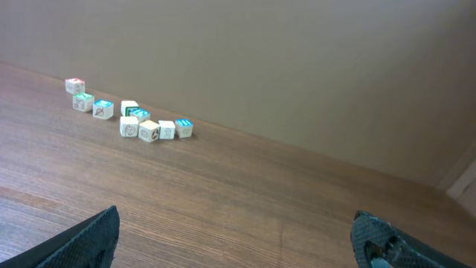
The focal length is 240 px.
Operator: Is the cube located at (149, 127) on the left or right of the gripper as seen in the photo?
Robot: Confirmed: left.
Operator: Still short of the cube located at (149, 127) after the jaws advance 200 millimeters straight ahead? Return a boolean.
Robot: True
